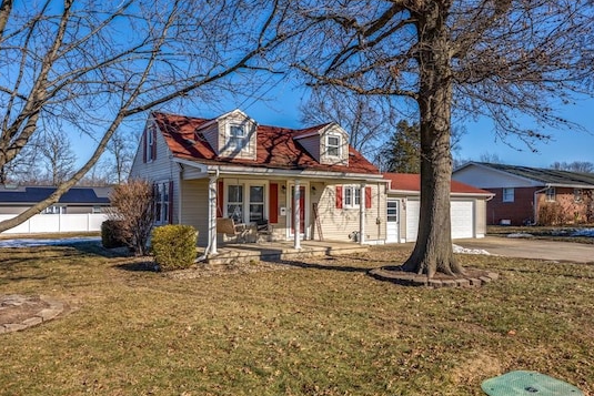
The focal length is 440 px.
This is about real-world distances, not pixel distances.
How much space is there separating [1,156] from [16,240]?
19.2 m

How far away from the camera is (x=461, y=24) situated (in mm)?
8264

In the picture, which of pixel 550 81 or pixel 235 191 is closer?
pixel 550 81

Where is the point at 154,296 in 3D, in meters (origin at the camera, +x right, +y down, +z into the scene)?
(-2.57, 1.79, 8.13)

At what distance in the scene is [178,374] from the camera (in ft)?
14.6

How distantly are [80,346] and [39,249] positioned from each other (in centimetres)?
1393

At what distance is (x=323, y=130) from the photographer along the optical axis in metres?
16.4

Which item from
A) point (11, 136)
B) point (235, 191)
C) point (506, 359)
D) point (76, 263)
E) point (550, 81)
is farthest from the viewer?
point (235, 191)

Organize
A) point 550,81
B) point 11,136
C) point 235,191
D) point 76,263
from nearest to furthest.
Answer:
point 11,136
point 550,81
point 76,263
point 235,191

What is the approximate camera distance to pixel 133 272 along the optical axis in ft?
36.2

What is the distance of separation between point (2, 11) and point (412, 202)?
56.6 feet

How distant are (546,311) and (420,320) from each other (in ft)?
7.19

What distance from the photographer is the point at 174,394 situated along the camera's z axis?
157 inches

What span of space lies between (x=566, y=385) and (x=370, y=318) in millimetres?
2794

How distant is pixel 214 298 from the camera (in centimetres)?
797

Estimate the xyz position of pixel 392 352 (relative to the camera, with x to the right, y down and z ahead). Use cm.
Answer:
(110, 177, 507)

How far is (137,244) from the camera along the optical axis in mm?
13685

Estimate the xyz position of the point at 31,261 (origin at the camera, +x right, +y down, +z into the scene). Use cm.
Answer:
(-769, 184, 1313)

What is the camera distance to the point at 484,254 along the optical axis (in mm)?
14506

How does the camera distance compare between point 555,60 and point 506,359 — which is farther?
point 555,60

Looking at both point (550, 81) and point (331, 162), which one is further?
point (331, 162)

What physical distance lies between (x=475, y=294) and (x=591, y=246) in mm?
12708

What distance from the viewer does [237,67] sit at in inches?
295
